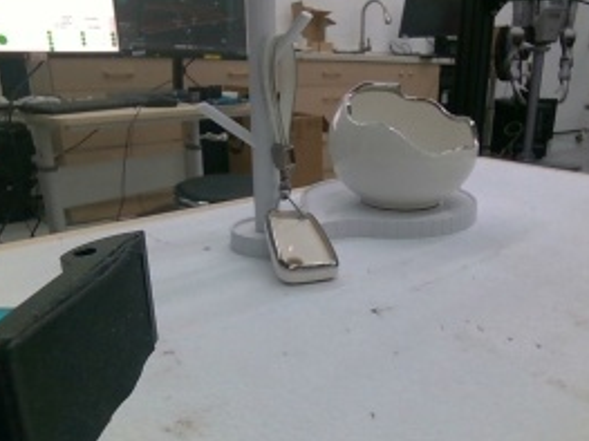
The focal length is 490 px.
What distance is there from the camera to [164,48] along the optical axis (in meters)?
1.815

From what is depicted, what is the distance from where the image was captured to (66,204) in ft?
5.781

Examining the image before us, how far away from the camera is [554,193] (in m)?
0.533

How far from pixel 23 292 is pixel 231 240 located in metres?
0.137

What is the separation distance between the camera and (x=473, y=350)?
0.774 feet

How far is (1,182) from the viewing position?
2192 millimetres

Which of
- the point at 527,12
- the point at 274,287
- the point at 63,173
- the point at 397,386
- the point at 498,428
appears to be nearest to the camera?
the point at 498,428

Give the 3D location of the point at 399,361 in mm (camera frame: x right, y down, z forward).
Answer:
(51, 68, 228)

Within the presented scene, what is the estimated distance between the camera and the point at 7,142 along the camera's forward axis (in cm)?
214.7

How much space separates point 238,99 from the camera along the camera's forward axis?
5.485ft

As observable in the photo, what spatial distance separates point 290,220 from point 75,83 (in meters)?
2.215

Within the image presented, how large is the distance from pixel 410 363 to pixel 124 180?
180.7 cm

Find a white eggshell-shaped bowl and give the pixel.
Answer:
(404, 146)

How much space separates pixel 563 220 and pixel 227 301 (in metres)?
0.329

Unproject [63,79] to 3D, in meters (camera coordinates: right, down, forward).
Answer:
(-1.005, -0.619, 2.226)

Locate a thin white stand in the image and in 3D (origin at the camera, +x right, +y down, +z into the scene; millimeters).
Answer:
[260,81], at (-22, -95, 339)

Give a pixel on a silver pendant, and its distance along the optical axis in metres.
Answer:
(301, 249), 0.326 metres

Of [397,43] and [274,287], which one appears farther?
[397,43]

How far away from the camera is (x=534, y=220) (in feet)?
1.435

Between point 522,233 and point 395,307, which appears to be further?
point 522,233
